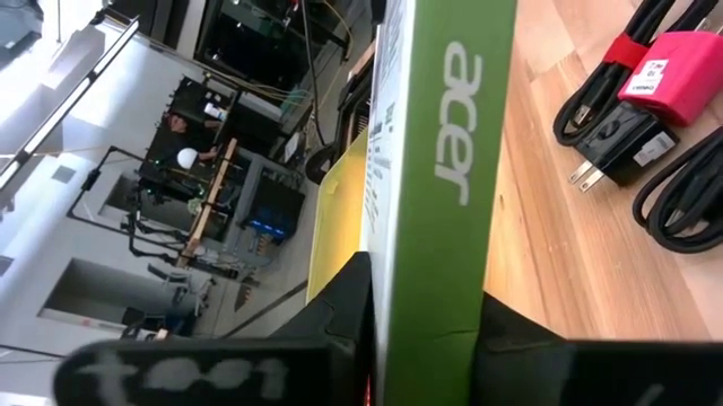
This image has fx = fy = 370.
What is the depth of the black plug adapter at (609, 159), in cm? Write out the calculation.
True span ~ 5.8 cm
Edges: (579, 189), (654, 117)
Apparent span = sqrt((654 - 579)**2 + (189 - 117)**2) = 104 px
Depth = focal length * true span / apparent span = 370 * 5.8 / 104 = 20.6 cm
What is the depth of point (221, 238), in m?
3.475
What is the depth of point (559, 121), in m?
0.266
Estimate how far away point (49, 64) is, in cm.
348.9
